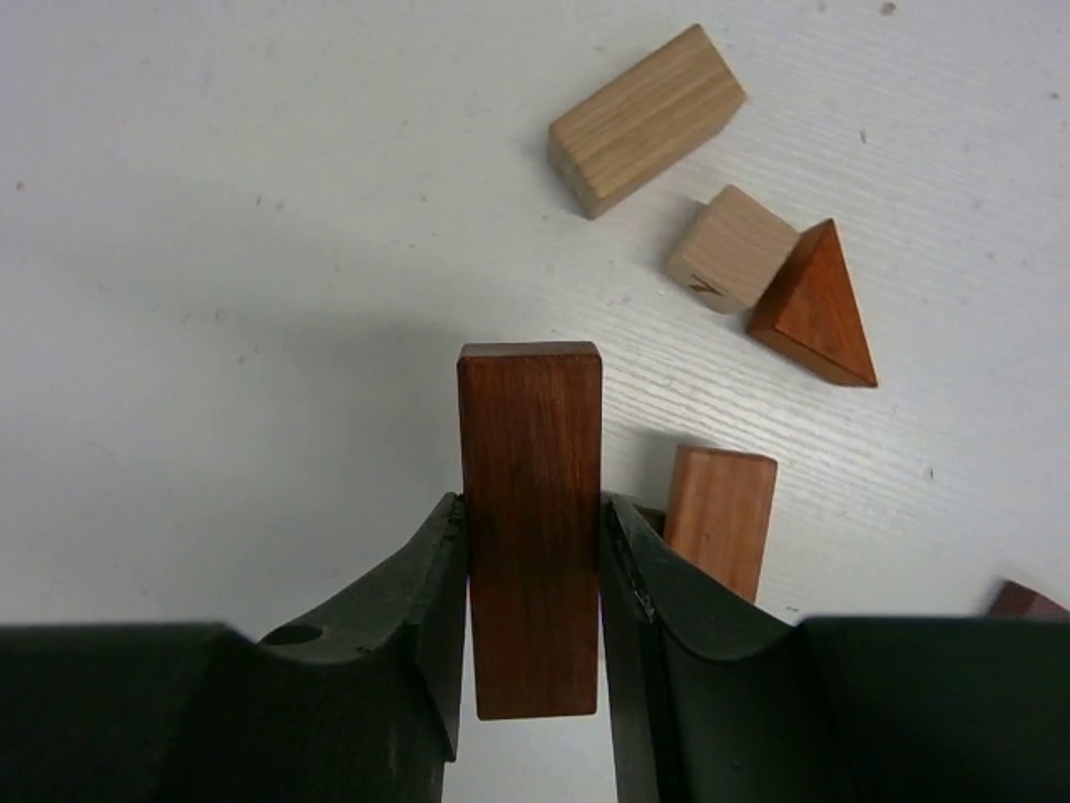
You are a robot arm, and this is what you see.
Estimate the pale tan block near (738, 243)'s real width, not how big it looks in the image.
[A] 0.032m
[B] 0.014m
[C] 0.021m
A
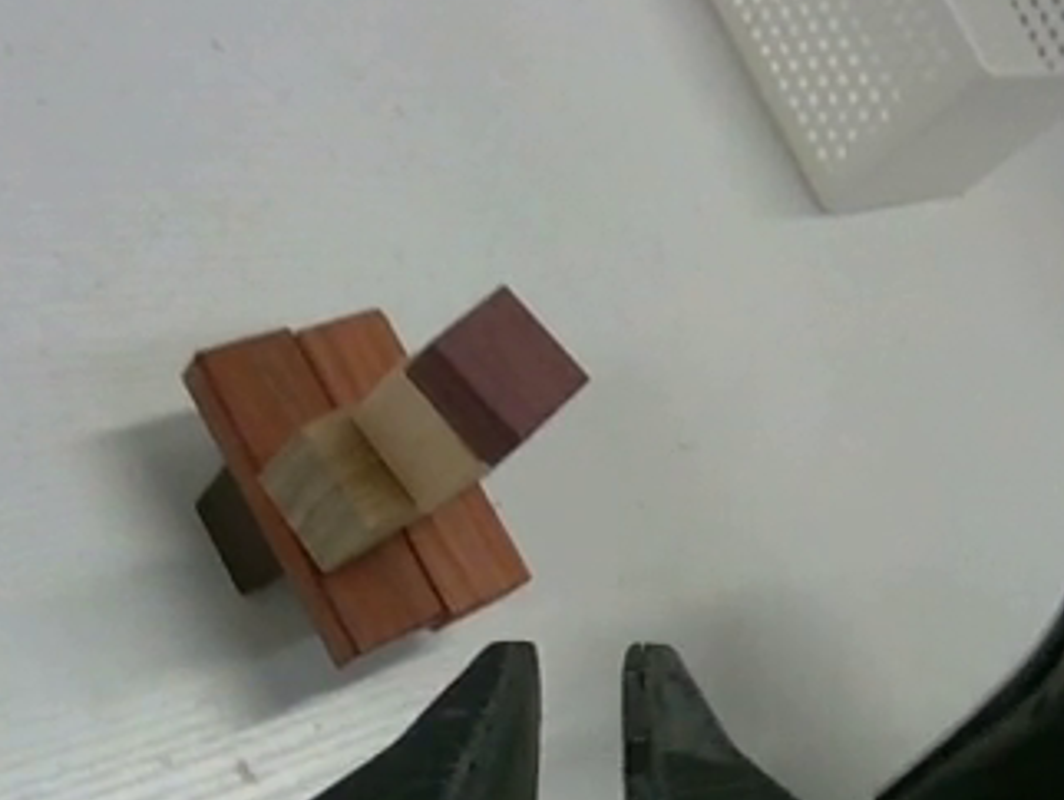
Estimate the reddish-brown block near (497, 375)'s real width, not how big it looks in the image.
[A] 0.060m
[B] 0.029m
B
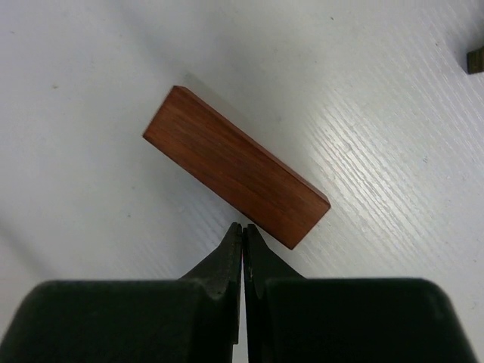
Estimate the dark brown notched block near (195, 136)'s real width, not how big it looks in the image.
0.028m
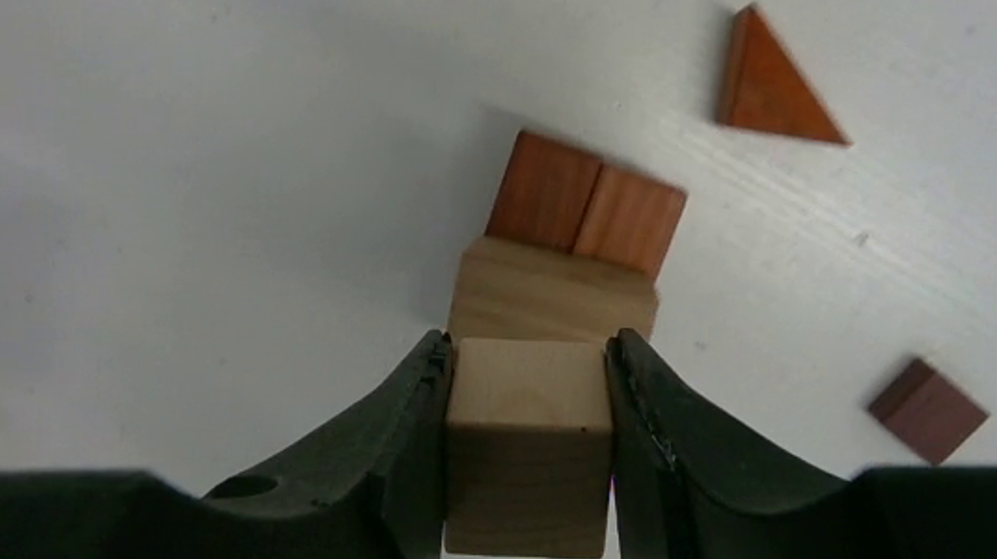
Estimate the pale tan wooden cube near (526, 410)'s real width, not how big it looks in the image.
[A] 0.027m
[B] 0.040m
A
